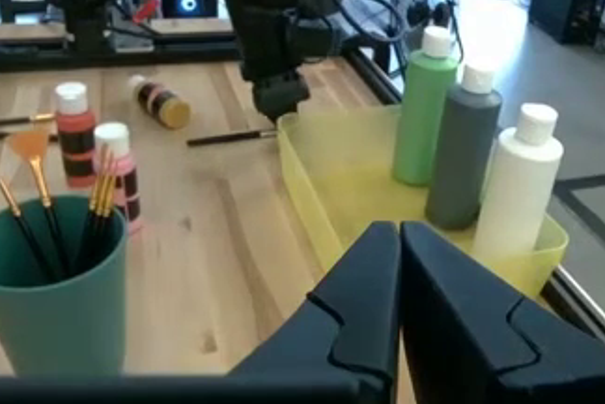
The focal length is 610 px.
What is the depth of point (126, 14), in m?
0.921
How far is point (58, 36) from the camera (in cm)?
87.6
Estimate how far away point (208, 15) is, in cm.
255.7
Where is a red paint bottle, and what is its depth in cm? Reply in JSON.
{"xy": [71, 107], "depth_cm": 55.2}
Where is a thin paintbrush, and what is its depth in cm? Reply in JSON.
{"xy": [47, 266], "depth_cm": 37.3}
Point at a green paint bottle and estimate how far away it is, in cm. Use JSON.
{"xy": [434, 66], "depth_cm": 58.2}
